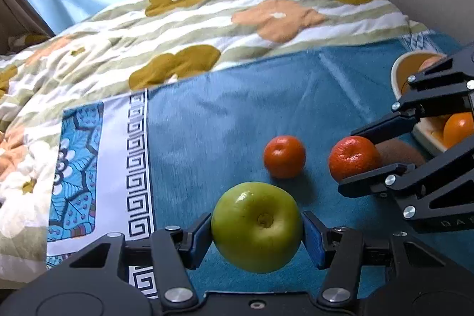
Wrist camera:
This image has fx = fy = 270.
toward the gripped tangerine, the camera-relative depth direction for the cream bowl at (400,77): closer
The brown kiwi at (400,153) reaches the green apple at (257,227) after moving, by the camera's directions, 12.3 cm left, 3.8 cm down and 7.8 cm back.
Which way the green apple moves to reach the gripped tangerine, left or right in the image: right.
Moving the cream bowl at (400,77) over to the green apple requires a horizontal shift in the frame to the left.
